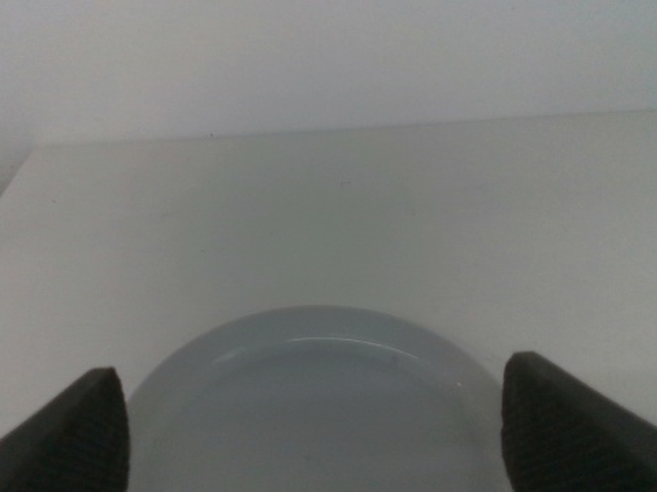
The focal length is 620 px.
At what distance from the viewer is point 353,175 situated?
54.1 centimetres

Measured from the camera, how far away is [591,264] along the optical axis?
416mm

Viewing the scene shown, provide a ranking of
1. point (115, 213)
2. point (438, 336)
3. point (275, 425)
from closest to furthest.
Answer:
point (275, 425), point (438, 336), point (115, 213)

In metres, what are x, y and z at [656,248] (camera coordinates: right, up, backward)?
(0.222, -0.001, -0.431)

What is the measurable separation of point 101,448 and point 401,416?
0.220m

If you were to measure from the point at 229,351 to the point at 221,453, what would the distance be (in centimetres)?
6.3

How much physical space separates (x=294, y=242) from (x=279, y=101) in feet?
0.682

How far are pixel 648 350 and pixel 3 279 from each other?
0.400 meters

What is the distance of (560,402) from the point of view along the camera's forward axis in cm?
9.6

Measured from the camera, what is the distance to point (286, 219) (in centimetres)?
47.8

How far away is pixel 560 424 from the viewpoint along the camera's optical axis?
0.097 meters

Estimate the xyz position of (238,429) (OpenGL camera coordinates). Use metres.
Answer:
(-0.043, -0.089, -0.296)

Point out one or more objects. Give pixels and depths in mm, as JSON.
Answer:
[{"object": "grey bowl", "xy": [314, 390], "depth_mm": 319}]

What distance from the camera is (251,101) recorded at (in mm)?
598

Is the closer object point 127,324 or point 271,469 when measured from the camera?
point 271,469

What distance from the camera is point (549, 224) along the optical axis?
462mm

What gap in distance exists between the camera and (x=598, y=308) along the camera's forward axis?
0.374 m

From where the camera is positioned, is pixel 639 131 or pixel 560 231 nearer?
pixel 560 231
